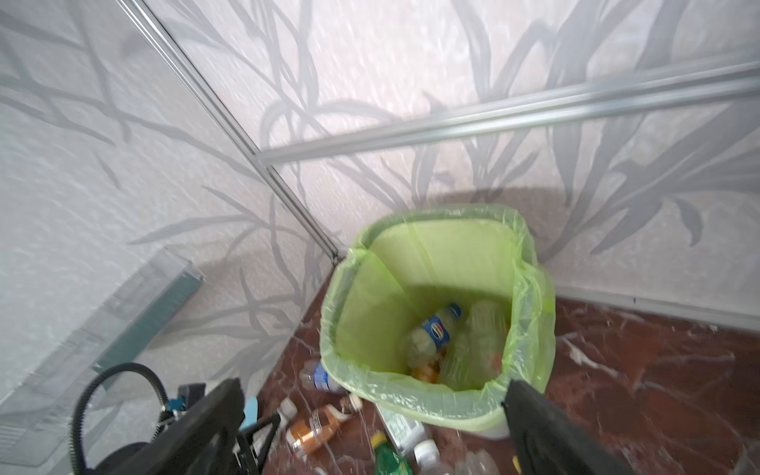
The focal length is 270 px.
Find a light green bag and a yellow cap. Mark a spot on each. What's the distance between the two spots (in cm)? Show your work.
Light green bag: pixel (428, 258), depth ≈ 48.6 cm
Yellow cap: pixel (378, 437), depth ≈ 50.6 cm
Difference across the image ≈ 33.2 cm
Depth difference = 50.6 − 48.6 = 2.0 cm
Distance = √(difference across the image² + depth difference²) = √(33.2² + 2.0²) = 33.3 cm
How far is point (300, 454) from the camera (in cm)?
55.3
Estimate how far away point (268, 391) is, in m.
0.716
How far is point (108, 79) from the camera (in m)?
0.514
